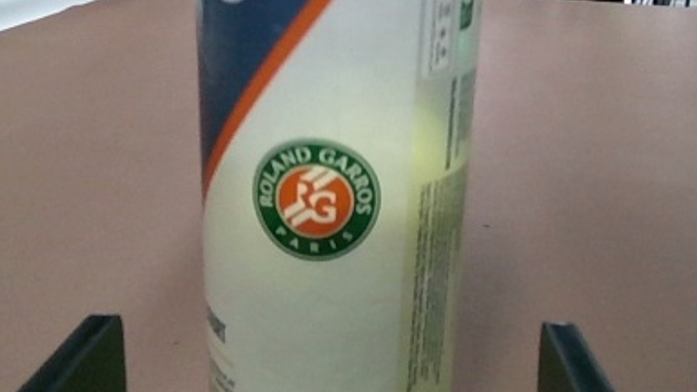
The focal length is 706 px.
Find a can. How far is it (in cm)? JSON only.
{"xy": [336, 107], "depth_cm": 15.8}
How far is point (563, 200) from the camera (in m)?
0.438
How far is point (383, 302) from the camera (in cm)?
17.5
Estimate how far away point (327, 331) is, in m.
0.175
